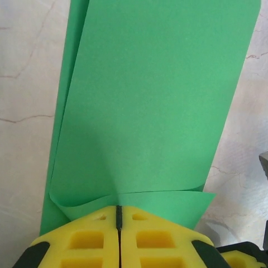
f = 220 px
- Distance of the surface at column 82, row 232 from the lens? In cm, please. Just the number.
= 6.8
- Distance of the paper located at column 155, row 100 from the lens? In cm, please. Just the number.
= 9.0
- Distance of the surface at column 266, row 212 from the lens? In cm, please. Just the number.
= 25.0
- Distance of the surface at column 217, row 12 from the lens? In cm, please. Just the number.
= 10.2
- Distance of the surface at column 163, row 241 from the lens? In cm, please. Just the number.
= 7.1
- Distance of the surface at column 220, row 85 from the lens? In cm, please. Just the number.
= 11.8
